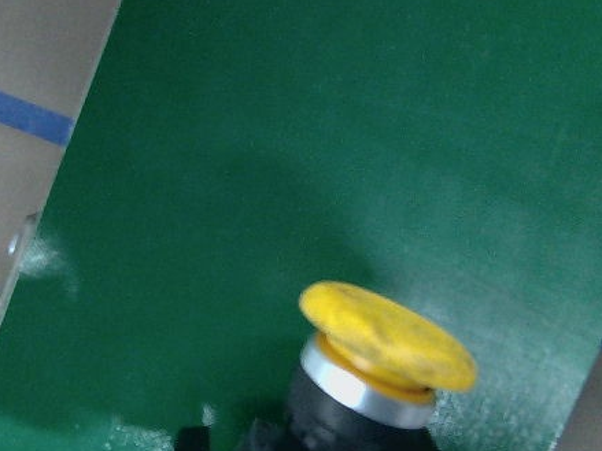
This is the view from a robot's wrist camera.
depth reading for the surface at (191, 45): 15 centimeters
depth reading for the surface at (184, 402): 16 centimeters
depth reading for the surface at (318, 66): 16 centimeters
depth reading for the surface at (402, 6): 16 centimeters
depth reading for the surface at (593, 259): 17 centimeters
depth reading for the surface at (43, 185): 22 centimeters
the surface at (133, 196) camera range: 15 centimeters
